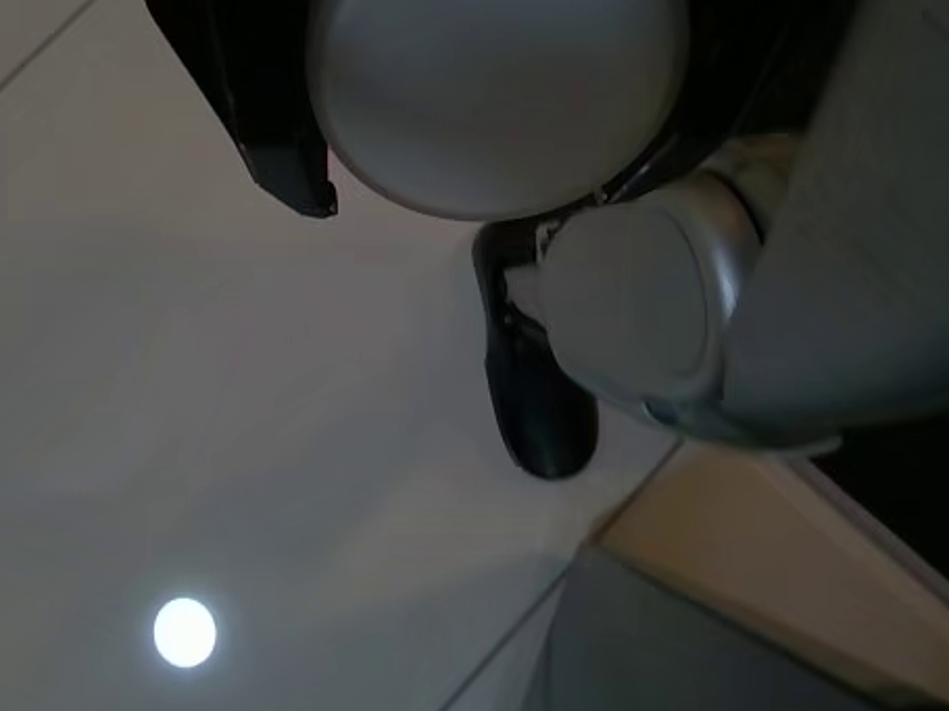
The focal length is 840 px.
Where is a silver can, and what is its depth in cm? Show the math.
Position in the image: (495, 7)
Edge pixels: (309, 11), (687, 11)
Apparent size = 687 - 309 = 378 px
Actual size ≈ 3.5 cm
Distance = focal length * actual size / apparent size = 840 * 3.5 / 378 = 7.8 cm
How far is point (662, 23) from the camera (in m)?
0.078
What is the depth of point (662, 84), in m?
0.083
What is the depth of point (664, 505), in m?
0.575
